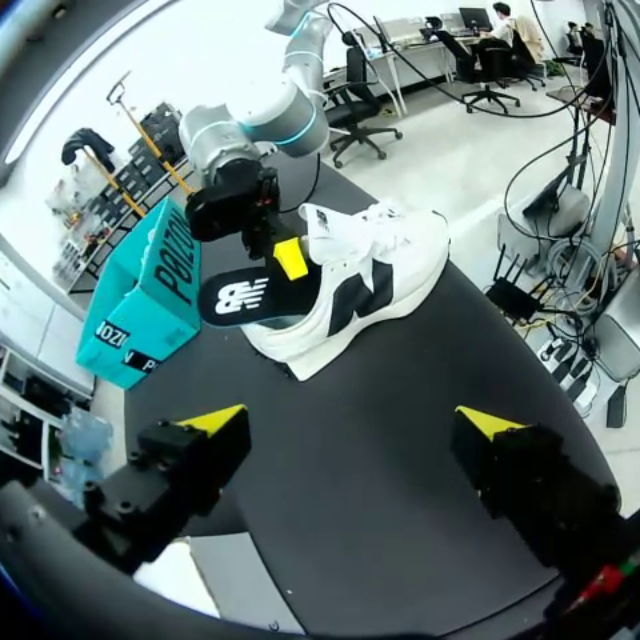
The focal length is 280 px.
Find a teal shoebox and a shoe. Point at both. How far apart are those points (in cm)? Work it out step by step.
Teal shoebox: at (143, 312), depth ≈ 39.1 cm
Shoe: at (383, 256), depth ≈ 31.5 cm
Gap in the image plane ≈ 39.6 cm
Depth gap = 39.1 - 31.5 = 7.6 cm
Total distance = √(gap in the image plane² + depth gap²) = √(39.6² + 7.6²) = 40.3 cm
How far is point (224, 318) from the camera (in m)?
0.260
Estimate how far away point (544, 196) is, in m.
0.747
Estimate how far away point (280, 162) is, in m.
0.786
